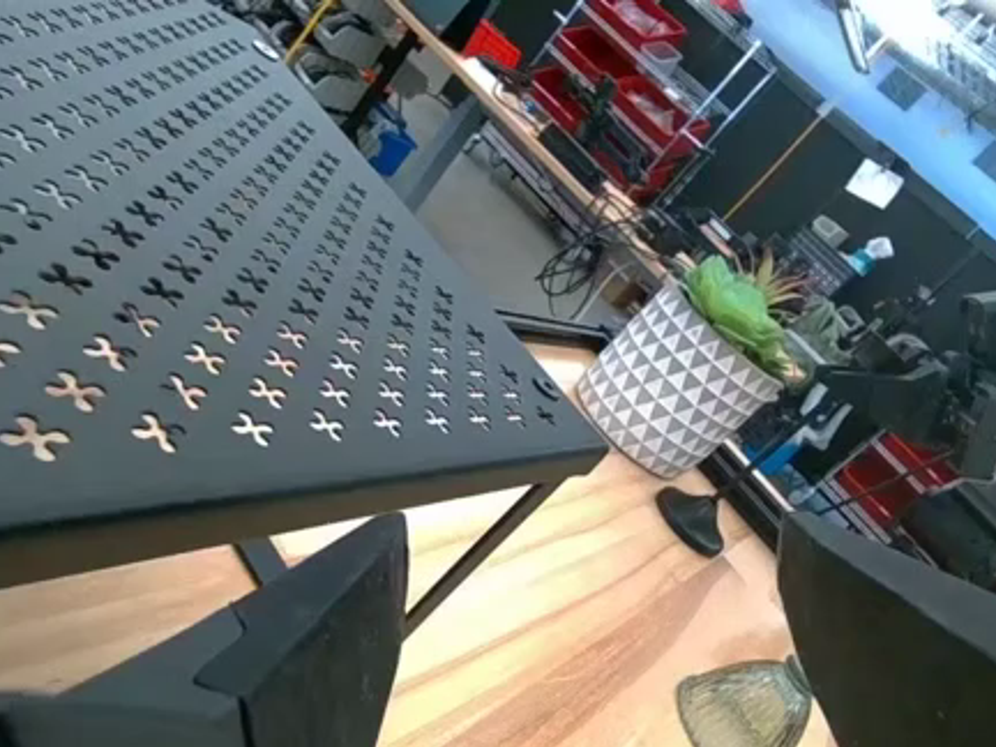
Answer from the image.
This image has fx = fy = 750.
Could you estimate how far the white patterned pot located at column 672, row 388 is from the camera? It's roughly 60.2 cm from the lens.
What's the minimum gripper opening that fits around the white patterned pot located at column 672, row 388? About 12.4 cm, judging by the image.
